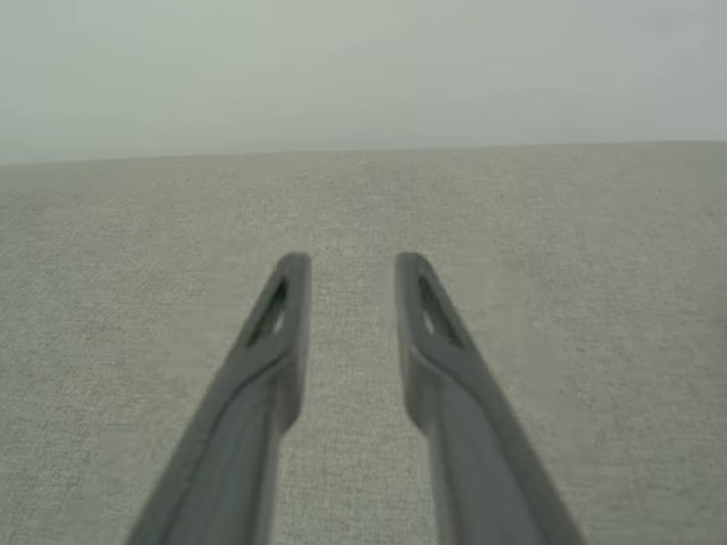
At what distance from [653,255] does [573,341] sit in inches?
3.81

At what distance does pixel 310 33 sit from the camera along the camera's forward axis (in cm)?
60.1

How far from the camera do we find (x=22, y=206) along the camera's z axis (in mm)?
449

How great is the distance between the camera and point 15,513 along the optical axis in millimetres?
232

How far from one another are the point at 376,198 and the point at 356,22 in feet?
0.942

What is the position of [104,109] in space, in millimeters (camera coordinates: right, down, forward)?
(-339, -214, 682)

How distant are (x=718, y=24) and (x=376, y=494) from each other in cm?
61.1

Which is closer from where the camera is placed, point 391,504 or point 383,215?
point 391,504

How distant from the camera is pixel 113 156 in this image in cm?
72.1

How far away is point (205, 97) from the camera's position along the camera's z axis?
65.7 centimetres

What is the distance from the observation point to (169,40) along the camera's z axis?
0.618m

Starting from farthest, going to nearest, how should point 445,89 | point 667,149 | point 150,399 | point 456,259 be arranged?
point 445,89
point 667,149
point 456,259
point 150,399

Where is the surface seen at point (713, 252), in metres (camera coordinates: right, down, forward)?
(0.213, -0.013, 0.334)

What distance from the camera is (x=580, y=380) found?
0.265 metres

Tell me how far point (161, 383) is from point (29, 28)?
587mm

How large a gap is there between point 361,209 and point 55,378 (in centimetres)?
22.2

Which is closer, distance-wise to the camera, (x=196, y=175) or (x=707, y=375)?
(x=707, y=375)

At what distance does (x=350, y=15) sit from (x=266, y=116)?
0.161 meters

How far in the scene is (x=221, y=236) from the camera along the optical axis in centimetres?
37.9

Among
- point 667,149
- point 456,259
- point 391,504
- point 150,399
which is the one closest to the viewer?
point 391,504

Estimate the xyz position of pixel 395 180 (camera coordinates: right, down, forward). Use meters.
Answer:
(0.025, -0.076, 0.438)

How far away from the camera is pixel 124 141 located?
70.6cm

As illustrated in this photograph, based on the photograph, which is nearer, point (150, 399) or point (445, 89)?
point (150, 399)
